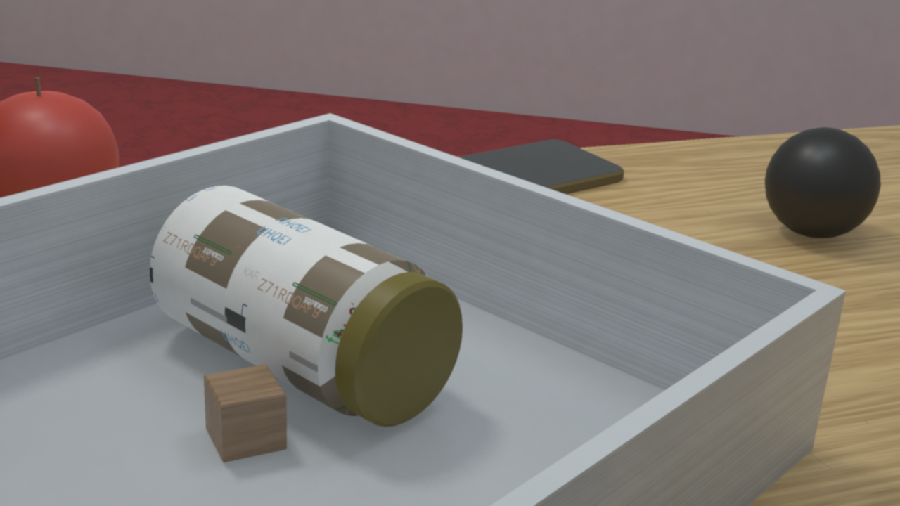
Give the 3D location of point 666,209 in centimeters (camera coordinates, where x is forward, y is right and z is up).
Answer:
(73.8, 13.7, 2.7)

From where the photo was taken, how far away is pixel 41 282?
0.52m

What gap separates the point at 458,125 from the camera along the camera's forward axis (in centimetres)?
397.0

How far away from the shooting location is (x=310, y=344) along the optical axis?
1.509 feet

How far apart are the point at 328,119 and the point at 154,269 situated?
150mm

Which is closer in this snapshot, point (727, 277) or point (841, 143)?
point (727, 277)

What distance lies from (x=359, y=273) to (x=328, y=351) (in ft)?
0.11

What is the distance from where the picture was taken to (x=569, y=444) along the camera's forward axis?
0.48 meters

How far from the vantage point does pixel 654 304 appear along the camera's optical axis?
0.52 metres

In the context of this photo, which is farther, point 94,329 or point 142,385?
point 94,329

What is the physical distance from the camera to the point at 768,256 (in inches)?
26.69

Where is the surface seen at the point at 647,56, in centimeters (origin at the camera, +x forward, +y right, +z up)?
(396.6, 67.7, 67.2)

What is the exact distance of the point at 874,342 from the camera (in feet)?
1.92

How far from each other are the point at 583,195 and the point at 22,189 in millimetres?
342

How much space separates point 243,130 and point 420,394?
3420 mm

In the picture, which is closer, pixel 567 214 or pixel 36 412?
pixel 36 412

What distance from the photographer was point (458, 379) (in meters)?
0.52
